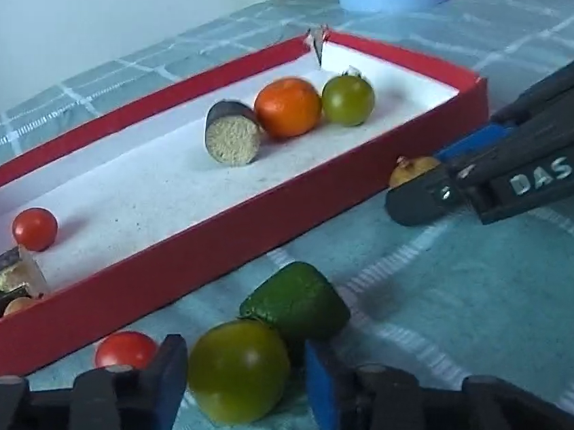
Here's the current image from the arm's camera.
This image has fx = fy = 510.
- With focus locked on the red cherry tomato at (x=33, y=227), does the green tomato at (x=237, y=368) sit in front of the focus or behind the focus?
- in front of the focus
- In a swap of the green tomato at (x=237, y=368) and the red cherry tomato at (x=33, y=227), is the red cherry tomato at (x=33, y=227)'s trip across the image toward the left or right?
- right
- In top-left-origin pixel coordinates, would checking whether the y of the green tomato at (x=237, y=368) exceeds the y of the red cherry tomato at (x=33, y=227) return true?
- yes
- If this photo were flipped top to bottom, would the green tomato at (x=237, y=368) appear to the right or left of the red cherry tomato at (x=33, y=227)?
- right
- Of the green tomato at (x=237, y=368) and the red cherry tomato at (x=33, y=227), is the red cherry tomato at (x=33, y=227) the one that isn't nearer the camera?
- yes
